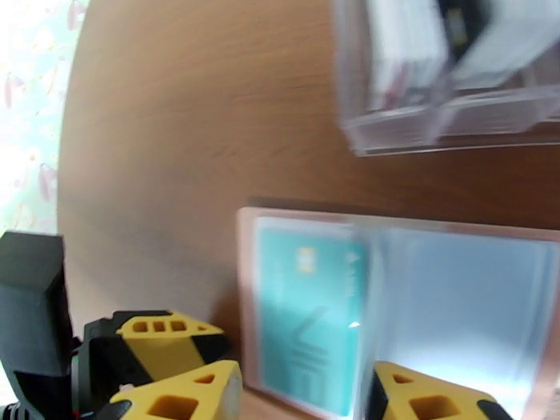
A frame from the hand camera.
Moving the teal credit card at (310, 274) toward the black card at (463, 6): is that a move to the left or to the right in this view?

right

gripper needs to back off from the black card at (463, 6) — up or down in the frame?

down

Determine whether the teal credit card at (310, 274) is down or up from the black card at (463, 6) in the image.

down

